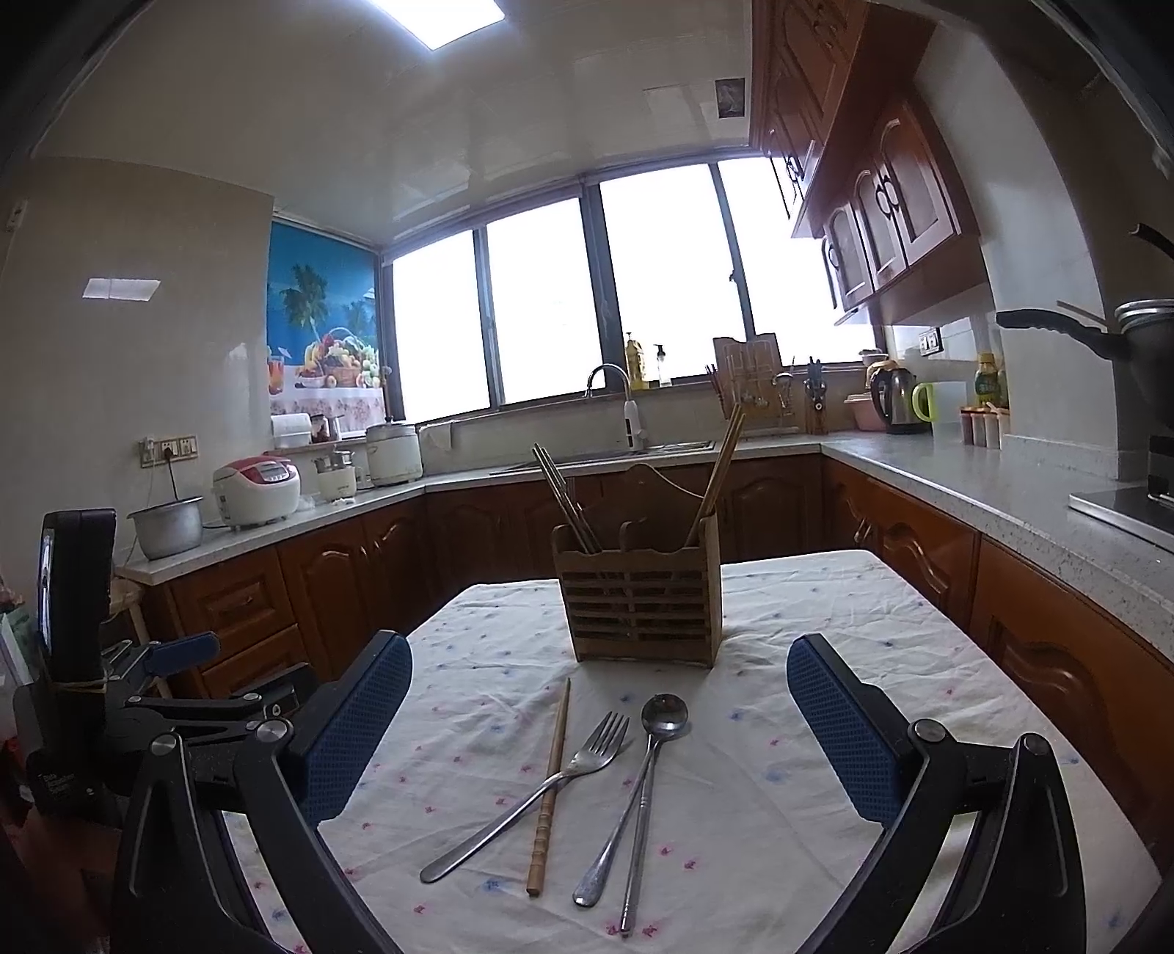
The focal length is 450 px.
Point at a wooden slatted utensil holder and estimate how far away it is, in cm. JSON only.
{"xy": [642, 597], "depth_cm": 40.1}
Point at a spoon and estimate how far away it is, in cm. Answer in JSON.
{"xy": [666, 713], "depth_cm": 30.3}
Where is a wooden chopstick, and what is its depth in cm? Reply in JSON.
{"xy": [540, 853], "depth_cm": 20.0}
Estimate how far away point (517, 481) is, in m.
1.545
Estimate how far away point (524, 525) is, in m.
1.578
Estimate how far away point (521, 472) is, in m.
1.570
